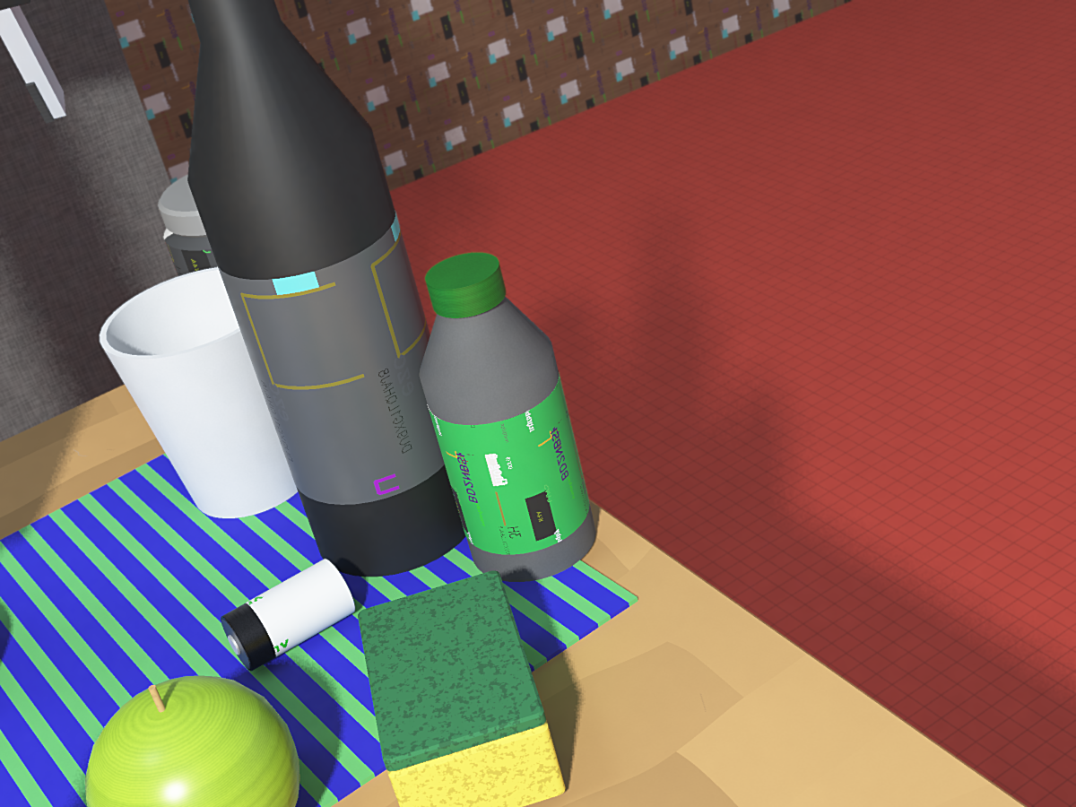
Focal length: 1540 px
**Judging by depth only, is pixel (479, 554) nearer to the viewer than the sponge @ (457, 699)? Return a boolean.**
False

**If I drew a straight line from the sponge @ (457, 699) to the battery @ (288, 614), how long would it be, in cm? No need to be exact. Leave out the unit.**
12

**The cup @ (200, 394) is how far from the camera, in cm? No need to be exact. Leave out the unit.**
69

**Pixel (415, 261) or the bottle @ (503, 426): which one is nearer the camera?**
bottle @ (503, 426)

**Could you estimate how far the battery @ (288, 614) is from the camera, in cm? No need to be exact. Leave out the unit.**
63

**Camera-to-pixel (590, 480) range, in cm? No need to be exact. Leave out the unit.**
233

**Can you tell how much farther the camera is from pixel (568, 47) than from pixel (290, 356), in cm? No need to be exact. Leave out the unit.**
292

**how far between pixel (590, 480) and pixel (290, 356)
Use cm. No need to be exact. Leave out the unit.**
172

